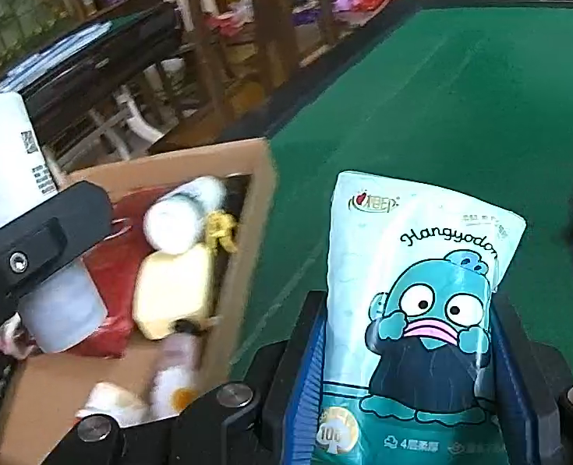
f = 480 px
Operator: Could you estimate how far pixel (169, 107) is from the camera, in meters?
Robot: 2.754 meters
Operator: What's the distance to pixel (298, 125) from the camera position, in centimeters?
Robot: 45.2 centimeters
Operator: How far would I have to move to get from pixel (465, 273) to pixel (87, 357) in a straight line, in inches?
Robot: 10.4 inches
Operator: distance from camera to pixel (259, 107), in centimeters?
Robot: 51.0 centimeters
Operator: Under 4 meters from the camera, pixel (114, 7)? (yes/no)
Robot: Yes
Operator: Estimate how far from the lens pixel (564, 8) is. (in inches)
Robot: 19.4 inches
